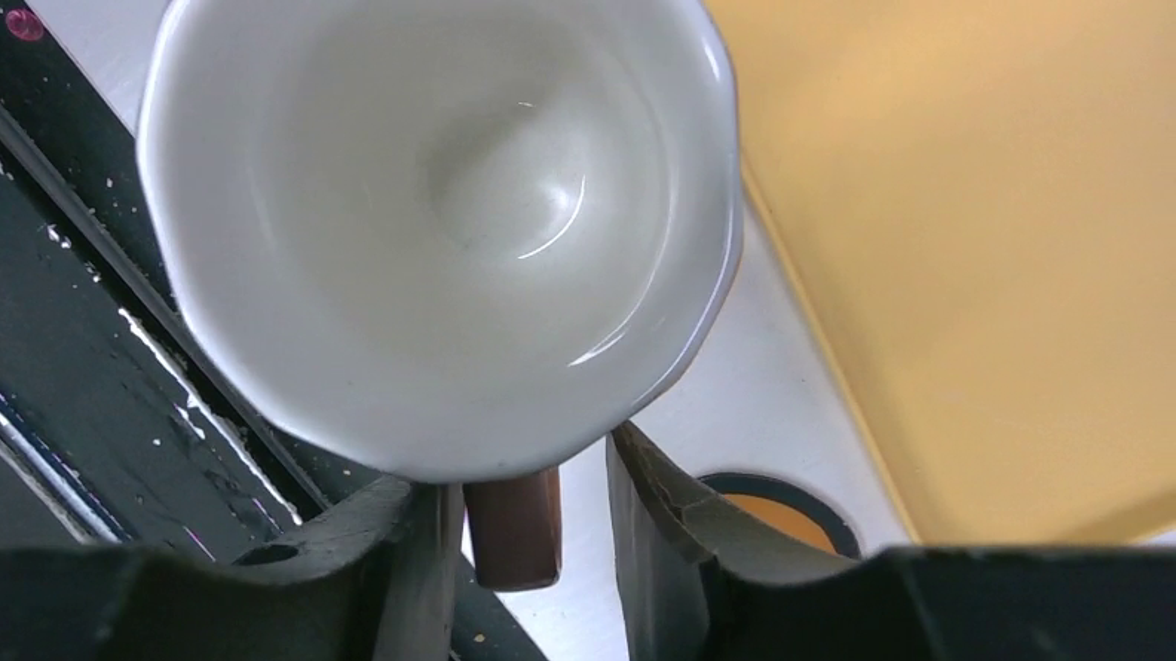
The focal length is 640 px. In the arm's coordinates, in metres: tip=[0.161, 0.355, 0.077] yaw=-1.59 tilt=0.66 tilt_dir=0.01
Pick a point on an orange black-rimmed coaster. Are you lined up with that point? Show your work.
Orange black-rimmed coaster: pixel (766, 496)
Spot straight below the gripper: (536, 430)
Offset right in the image ≈ 0.078 m
Offset up in the image ≈ -0.049 m
Image right, in the arm's axes = (cos(yaw), sin(yaw)) = (cos(-1.59), sin(-1.59)) = (-0.019, -1.000)
Image up, in the arm's axes = (-sin(yaw), cos(yaw)) = (1.000, -0.019)
Move = offset right * image right + offset up * image up = 0.078 * (-0.019, -1.000) + (-0.049) * (1.000, -0.019) = (-0.050, -0.077) m
Target = tip + move = (0.161, 0.355) + (-0.050, -0.077) = (0.111, 0.278) m
Distance to move = sqrt((-0.050)^2 + (-0.077)^2) = 0.092 m
Lined up (within 0.02 m)? 0.092 >= 0.02, so no
